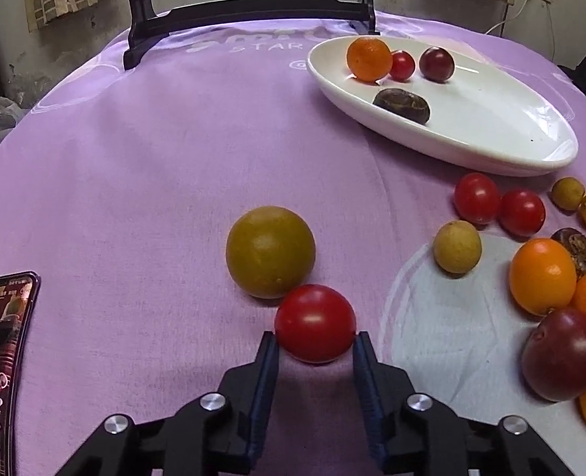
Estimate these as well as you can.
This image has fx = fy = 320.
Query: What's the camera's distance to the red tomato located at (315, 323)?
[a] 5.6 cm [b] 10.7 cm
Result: [b] 10.7 cm
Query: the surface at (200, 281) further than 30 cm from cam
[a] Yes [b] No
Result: [b] No
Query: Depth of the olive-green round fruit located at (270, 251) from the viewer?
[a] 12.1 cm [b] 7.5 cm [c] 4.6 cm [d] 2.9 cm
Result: [a] 12.1 cm
